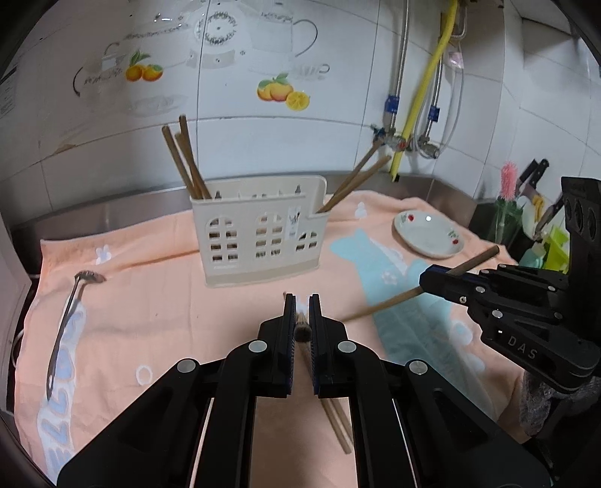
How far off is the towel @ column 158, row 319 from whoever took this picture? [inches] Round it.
10 in or so.

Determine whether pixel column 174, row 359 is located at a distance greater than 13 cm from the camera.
Yes.

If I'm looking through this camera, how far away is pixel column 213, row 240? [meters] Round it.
Roughly 0.29 m from the viewpoint.

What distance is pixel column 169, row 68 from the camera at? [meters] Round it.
The camera is 0.24 m from pixel column 169, row 68.

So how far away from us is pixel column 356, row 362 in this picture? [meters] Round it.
The depth is 0.07 m.

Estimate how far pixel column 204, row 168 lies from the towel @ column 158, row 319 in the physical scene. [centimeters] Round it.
~26 cm

